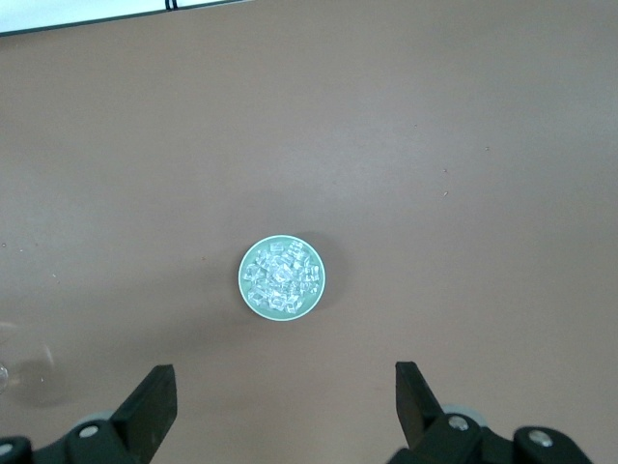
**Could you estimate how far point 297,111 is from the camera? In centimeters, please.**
61.2 centimeters

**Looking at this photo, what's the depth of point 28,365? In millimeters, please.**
627 millimeters

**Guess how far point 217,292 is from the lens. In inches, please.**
24.7 inches

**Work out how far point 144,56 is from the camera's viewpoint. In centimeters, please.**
59.7 centimeters

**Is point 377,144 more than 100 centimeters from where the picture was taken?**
no

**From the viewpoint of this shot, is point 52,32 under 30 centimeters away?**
no

